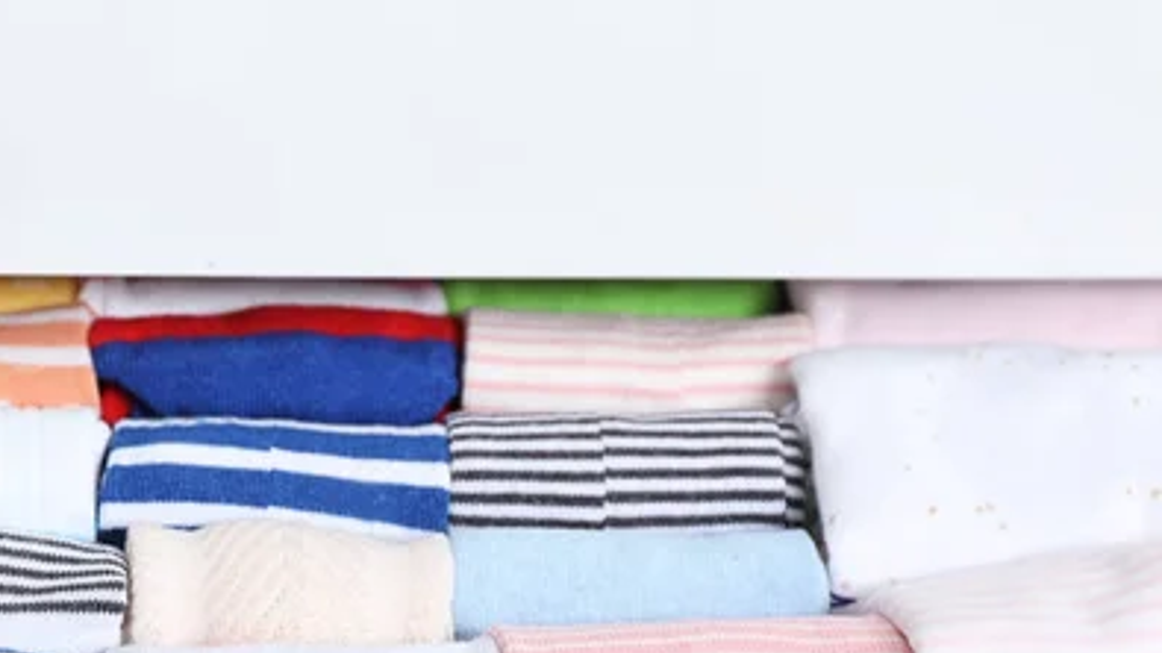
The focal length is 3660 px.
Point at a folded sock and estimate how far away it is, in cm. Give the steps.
Position in the image: (713, 645)
Edge pixels: (501, 648), (907, 645)
Size in the image = √((907 - 501)² + (648 - 645)²) = 406 px
Real size ≈ 9.4 cm
Depth = focal length × real size / size in the image = 3660 × 9.4 / 406 = 84.7 cm
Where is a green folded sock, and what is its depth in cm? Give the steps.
Position in the image: (616, 298)
Edge pixels: (445, 295), (781, 301)
Size in the image = √((781 - 445)² + (301 - 295)²) = 336 px
Real size ≈ 8.6 cm
Depth = focal length × real size / size in the image = 3660 × 8.6 / 336 = 93.7 cm
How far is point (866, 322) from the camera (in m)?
0.937
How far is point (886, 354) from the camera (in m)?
0.911
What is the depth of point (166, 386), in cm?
92.4
